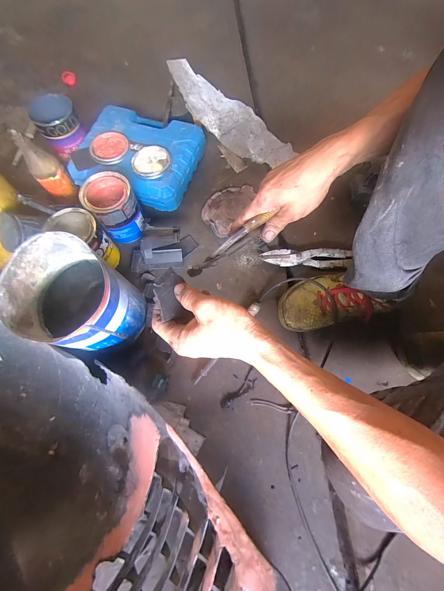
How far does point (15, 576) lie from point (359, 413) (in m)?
0.503

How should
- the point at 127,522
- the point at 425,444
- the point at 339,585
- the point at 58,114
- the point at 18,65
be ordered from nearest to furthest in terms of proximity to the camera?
the point at 425,444 → the point at 127,522 → the point at 339,585 → the point at 58,114 → the point at 18,65

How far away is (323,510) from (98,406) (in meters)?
0.429

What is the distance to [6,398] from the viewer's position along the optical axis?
1.574 feet

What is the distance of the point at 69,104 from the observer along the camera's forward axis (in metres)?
0.576

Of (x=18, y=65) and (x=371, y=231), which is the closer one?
(x=371, y=231)

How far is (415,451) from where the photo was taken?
0.192m

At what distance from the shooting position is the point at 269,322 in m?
0.525

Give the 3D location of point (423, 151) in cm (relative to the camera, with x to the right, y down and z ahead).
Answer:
(16.2, -11.6, 19.8)

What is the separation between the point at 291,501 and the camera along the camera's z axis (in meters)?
0.424

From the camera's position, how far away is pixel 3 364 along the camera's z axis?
483 mm

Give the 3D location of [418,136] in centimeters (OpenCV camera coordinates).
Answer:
(15.5, -12.5, 19.3)

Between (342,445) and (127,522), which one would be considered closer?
(342,445)

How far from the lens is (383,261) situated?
1.060 ft

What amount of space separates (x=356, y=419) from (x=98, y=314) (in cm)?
33.3

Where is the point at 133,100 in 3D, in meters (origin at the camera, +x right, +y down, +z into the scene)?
(-0.286, -0.628, 0.790)

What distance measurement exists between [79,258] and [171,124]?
412mm

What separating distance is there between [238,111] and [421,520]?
32.96 inches

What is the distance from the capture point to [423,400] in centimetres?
26.8

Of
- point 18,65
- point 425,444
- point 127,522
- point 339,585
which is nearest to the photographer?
point 425,444

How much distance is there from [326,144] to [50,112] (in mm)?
677

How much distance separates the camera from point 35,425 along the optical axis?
470 millimetres

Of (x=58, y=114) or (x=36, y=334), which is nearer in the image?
(x=36, y=334)
